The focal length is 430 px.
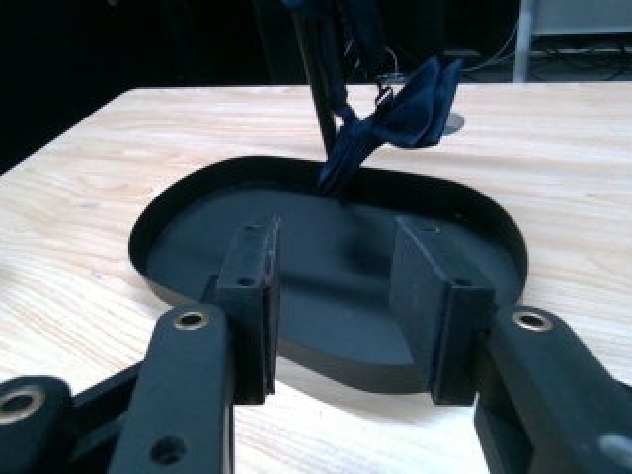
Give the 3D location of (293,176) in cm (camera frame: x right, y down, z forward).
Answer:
(-2.0, -5.3, 37.7)

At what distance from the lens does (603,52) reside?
1696 millimetres

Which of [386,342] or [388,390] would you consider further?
[386,342]

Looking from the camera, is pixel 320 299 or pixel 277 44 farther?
pixel 277 44

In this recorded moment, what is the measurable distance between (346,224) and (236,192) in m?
0.12

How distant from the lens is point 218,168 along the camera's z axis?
39.2 cm

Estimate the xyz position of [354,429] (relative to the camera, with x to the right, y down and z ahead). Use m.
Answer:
(0.020, 0.099, 0.221)

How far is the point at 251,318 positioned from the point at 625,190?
319 mm

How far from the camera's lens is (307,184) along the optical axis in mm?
375

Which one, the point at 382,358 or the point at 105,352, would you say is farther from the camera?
the point at 105,352

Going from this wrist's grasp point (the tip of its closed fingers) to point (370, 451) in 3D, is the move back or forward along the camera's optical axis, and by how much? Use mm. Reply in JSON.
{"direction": "forward", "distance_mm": 98}

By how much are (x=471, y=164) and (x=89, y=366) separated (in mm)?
326

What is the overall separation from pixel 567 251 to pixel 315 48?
0.20 m

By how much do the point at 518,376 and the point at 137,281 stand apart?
1.087ft

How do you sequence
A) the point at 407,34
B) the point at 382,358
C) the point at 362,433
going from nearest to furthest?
the point at 362,433, the point at 382,358, the point at 407,34

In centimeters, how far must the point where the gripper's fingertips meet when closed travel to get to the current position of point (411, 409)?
14.4

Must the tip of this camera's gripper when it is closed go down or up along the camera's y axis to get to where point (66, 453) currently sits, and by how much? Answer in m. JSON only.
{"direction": "down", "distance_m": 0.022}

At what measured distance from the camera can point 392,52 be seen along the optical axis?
6.237ft

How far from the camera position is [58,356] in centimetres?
30.1

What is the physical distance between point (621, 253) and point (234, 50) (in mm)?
1578

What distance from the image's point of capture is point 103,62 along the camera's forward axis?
47.87 inches

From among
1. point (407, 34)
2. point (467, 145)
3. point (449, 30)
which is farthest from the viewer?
point (449, 30)

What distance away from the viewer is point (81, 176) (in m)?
0.51

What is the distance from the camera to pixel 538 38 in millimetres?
1748

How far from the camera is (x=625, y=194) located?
29.6cm

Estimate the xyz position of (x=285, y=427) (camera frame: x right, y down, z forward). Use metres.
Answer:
(-0.016, 0.102, 0.228)

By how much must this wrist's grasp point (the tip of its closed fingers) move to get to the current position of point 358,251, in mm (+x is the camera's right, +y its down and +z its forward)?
(25, 4, 195)
